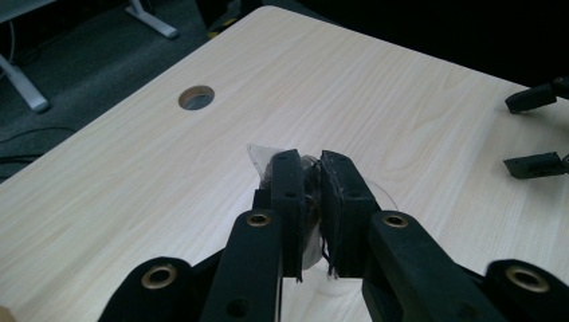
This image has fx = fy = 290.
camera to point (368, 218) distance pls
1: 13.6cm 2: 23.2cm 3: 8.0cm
3: 8.0cm
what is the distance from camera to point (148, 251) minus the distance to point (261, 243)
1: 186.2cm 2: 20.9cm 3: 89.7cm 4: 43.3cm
2: 20.9cm
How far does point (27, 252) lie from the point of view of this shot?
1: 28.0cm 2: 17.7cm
1: 28.0cm
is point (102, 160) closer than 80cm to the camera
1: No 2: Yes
2: Yes
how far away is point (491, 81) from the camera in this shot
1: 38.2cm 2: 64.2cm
1: 38.2cm
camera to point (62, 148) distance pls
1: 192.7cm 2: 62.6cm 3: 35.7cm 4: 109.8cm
3: 35.7cm
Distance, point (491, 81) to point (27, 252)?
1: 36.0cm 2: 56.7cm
2: 56.7cm
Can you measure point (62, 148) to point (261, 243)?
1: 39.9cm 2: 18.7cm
1: 39.9cm
